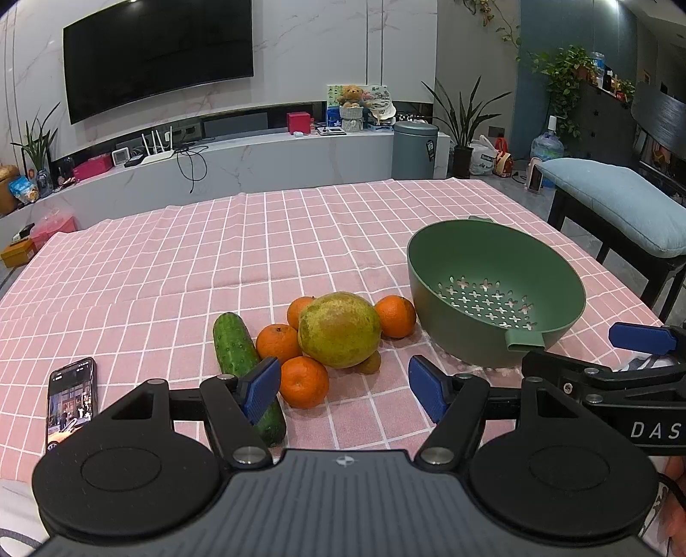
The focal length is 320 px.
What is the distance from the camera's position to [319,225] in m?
0.532

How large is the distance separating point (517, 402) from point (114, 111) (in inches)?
88.88

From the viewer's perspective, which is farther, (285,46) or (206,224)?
(285,46)

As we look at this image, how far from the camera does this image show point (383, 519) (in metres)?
0.041

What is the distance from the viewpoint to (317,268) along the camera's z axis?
16.77 inches

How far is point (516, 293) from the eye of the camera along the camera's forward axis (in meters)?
0.364

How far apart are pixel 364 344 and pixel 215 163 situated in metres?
1.679

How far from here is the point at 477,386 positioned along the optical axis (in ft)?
0.299

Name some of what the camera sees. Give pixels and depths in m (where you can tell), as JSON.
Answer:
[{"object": "large yellow-green pear-like fruit", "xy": [339, 330], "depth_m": 0.227}, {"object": "cucumber", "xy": [240, 360], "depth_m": 0.253}, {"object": "pink checked tablecloth", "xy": [172, 266], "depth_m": 0.434}, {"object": "phone", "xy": [71, 403]}]

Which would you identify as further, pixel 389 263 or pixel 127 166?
pixel 127 166

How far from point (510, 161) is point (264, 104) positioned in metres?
1.806

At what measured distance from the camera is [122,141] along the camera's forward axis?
1.512m

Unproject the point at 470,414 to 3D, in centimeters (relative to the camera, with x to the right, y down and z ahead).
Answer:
(3.3, 3.4, 7.5)

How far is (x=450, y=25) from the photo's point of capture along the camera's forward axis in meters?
1.554

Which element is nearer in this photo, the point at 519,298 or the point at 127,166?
the point at 519,298

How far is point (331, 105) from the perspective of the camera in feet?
5.732

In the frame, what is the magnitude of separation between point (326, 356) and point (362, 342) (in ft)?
0.092

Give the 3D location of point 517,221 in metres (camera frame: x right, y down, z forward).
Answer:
(0.347, -0.129, 0.567)
